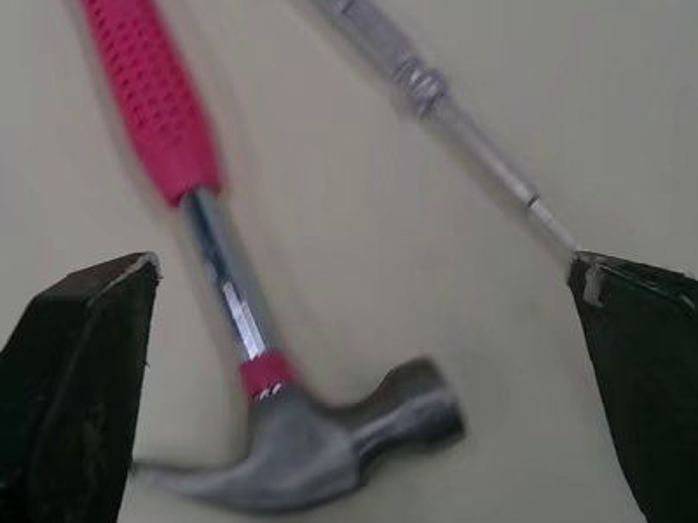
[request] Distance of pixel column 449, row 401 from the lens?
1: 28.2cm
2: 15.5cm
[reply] 2
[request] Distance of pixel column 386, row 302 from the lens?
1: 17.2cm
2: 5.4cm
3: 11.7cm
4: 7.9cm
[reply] 1
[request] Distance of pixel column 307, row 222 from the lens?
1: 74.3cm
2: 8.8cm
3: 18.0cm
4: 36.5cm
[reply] 3
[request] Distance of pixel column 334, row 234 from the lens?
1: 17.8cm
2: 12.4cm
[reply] 1
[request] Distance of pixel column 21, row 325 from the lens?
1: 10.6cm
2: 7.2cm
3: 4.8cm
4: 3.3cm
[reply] 2
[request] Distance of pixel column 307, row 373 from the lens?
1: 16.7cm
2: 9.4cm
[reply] 1
